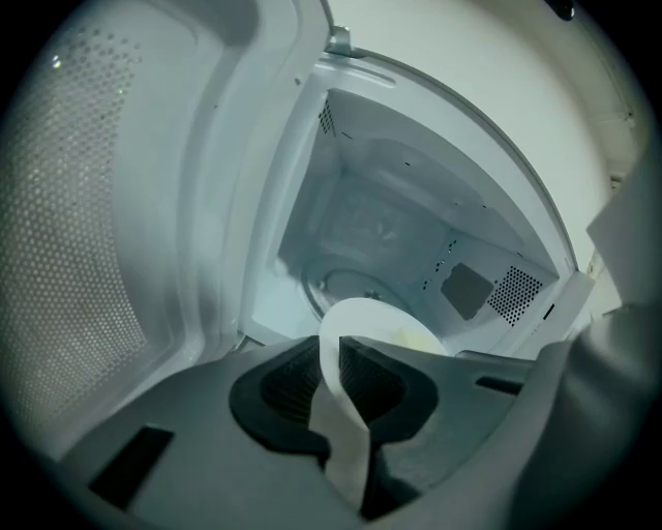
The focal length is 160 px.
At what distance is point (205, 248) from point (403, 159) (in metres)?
0.218

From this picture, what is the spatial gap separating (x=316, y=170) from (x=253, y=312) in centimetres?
16.8

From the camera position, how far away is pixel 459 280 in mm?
240

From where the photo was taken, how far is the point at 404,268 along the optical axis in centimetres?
36.0

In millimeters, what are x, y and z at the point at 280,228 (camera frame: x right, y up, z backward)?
(-37, 26, -112)

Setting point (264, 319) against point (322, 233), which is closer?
point (264, 319)

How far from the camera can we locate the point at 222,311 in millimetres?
88

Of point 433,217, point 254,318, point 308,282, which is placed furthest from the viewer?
point 433,217

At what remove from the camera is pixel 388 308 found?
159mm

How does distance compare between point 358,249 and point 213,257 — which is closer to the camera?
point 213,257

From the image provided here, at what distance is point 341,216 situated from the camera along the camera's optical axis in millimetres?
339

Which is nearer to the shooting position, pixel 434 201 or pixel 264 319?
pixel 264 319

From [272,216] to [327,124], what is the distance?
76 millimetres

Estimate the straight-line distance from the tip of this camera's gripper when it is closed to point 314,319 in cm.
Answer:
5.4

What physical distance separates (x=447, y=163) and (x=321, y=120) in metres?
0.087

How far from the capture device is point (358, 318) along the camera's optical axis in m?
0.147

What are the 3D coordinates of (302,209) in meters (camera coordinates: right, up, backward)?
(-0.042, 0.081, -0.230)

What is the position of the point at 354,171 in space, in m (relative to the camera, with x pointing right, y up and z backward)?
(0.046, 0.172, -0.267)

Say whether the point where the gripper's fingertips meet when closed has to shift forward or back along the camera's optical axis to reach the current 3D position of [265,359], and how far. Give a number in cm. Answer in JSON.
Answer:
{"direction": "back", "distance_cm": 4.5}

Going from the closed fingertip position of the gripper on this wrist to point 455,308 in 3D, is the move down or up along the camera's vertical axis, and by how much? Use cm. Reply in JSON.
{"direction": "down", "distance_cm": 2.7}

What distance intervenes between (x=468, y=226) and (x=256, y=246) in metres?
0.340

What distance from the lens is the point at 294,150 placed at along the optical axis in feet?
0.247

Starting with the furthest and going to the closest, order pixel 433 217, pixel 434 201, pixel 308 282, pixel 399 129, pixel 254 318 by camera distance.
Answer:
pixel 433 217 → pixel 434 201 → pixel 308 282 → pixel 254 318 → pixel 399 129

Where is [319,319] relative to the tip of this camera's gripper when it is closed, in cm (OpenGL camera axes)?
(-1.9, -0.6, -4.8)

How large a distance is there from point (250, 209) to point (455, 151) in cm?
12.0

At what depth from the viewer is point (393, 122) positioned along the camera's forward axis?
0.071 metres

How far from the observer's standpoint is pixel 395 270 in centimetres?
36.5
